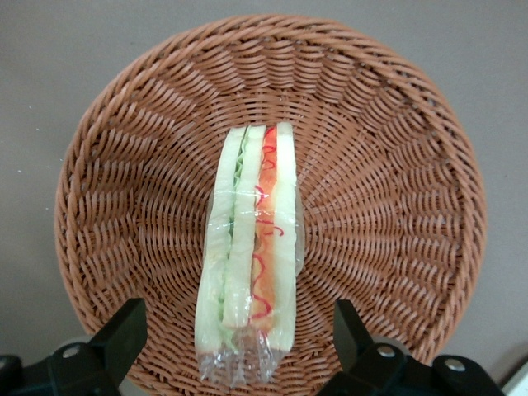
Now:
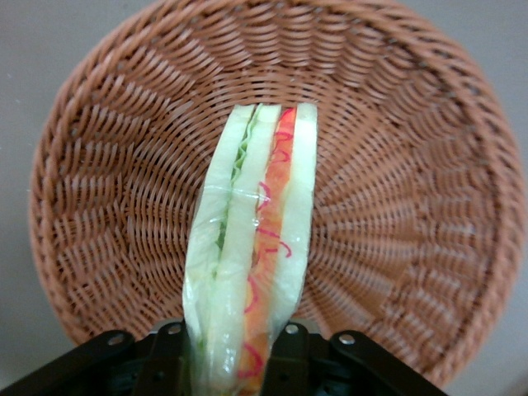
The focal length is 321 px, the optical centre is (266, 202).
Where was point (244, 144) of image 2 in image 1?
[240, 158]
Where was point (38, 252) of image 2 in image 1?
[63, 261]
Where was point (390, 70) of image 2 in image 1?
[362, 88]
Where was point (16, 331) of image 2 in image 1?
[36, 341]
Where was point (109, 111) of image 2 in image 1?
[123, 134]
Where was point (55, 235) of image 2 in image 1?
[78, 245]
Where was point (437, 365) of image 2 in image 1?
[422, 342]
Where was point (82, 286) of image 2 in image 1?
[102, 291]
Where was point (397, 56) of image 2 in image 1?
[366, 77]
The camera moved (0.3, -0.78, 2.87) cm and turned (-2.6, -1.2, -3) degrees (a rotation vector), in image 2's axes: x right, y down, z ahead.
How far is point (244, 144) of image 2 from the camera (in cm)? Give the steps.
Same point in image 1: (240, 158)
Lens distortion: small
Corrected for the turn = (240, 158) rotated by (2.6, 1.2, 3) degrees = (249, 142)
Disparity in x = 249 - 244 = 5 px, too small to triangulate
Depth ~ 16.6 cm
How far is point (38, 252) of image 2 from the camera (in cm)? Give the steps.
Same point in image 1: (63, 261)
Lens distortion: small
Corrected for the turn = (63, 261) rotated by (2.6, 1.2, 3) degrees = (71, 235)
Disparity in x = 71 - 38 = 33 px
Pixels from centre = 71 - 266 = -195 px
Depth = (focal length * move right - pixels from centre * move ahead) / disparity = (321 * 0.3 - (-195) * 2.87) / 33 = (96.3 - (-559.65)) / 33 = 655.95 / 33 = 19.9 cm
